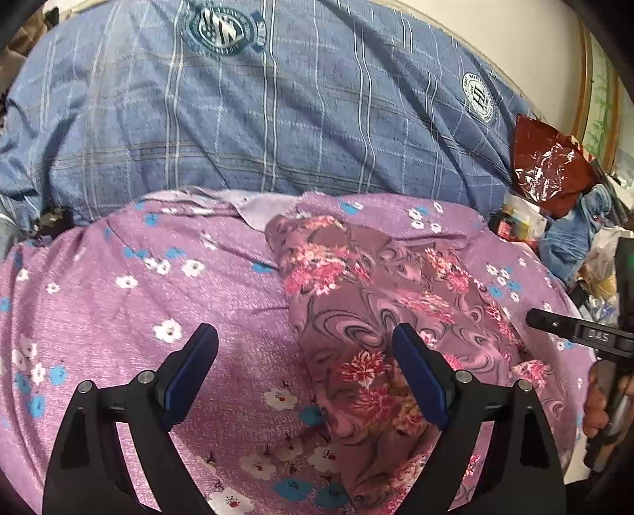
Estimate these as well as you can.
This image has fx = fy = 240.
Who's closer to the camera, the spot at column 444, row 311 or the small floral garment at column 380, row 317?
the small floral garment at column 380, row 317
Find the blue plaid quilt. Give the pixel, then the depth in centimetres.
column 257, row 127, 28.8 centimetres
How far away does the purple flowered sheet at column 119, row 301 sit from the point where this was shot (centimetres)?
roughly 16.8 centimetres
